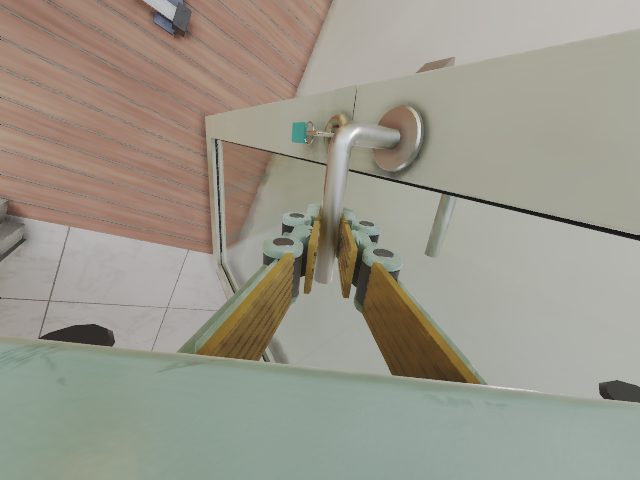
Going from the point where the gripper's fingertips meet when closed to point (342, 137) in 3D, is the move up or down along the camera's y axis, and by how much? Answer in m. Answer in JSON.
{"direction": "up", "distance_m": 0.060}

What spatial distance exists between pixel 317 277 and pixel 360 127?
11.6 cm

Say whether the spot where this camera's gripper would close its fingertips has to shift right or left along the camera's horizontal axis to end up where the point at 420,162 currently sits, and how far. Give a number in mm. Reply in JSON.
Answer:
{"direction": "right", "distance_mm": 66}

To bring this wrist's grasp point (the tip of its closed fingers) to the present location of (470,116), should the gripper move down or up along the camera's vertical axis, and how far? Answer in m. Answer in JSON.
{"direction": "up", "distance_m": 0.067}

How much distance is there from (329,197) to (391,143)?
0.063 meters

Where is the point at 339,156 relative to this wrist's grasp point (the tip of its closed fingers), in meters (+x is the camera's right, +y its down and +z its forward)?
(0.006, -0.049, -0.038)

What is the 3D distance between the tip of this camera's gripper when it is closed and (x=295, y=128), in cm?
15.0

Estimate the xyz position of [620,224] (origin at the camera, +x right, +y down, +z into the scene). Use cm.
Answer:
(12.6, -0.6, 10.1)

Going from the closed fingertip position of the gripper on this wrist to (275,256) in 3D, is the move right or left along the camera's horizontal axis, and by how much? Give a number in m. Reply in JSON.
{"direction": "left", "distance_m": 0.029}

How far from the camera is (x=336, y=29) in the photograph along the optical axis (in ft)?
3.168

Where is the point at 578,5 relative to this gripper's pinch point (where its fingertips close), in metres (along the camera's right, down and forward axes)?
(0.391, -0.354, 0.172)

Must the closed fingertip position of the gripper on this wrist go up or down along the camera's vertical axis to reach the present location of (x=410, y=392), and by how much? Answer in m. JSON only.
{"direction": "down", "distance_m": 0.026}

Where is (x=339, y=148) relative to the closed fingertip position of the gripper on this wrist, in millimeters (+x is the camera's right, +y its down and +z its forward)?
(6, -54, -40)

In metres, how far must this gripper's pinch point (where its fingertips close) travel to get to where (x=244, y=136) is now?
0.444

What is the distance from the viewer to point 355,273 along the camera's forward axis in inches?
5.86

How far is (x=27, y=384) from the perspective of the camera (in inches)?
1.00

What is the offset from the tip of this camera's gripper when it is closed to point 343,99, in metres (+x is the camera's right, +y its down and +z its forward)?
(0.016, -0.134, 0.042)

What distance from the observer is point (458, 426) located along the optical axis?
1.03 inches

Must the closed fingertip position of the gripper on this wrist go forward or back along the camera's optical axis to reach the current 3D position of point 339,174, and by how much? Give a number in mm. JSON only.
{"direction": "back", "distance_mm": 34}
